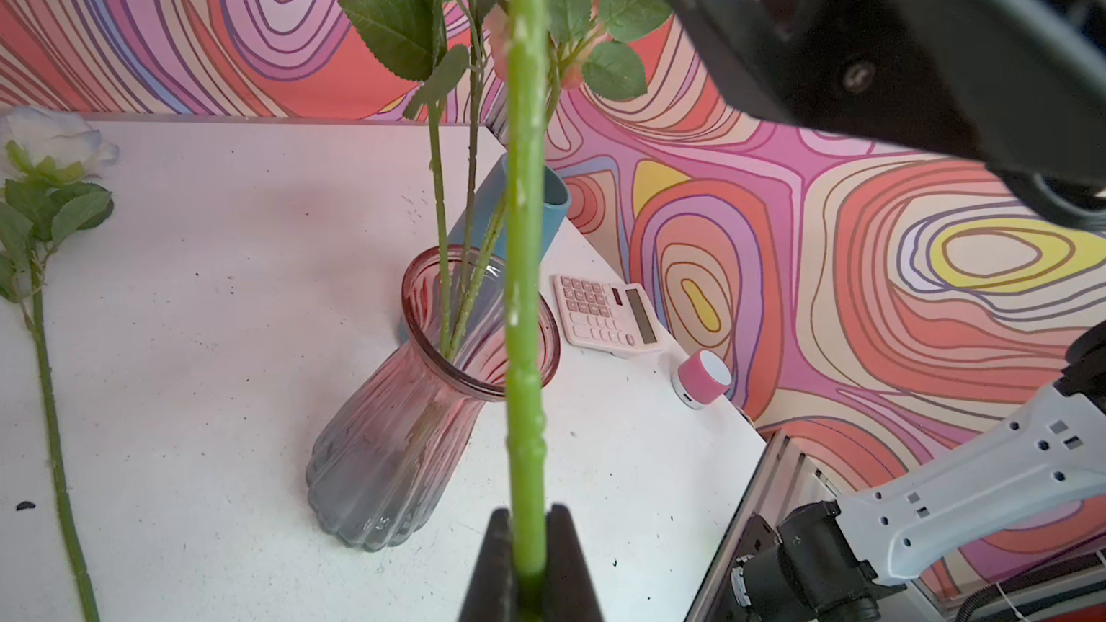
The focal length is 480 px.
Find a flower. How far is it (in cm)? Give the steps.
Position in the image: (45, 145)
Endpoints: (42, 180), (55, 111)
Size in the image = √((55 − 42)² + (180 − 111)²) = 70 px
Real size ≈ 5.5 cm
Distance = focal length × real size / size in the image = 480 × 5.5 / 70 = 37.7 cm
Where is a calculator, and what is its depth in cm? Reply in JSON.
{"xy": [607, 319], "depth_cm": 68.1}
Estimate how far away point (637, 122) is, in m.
0.821
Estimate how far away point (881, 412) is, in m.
0.673
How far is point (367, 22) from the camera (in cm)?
20.5
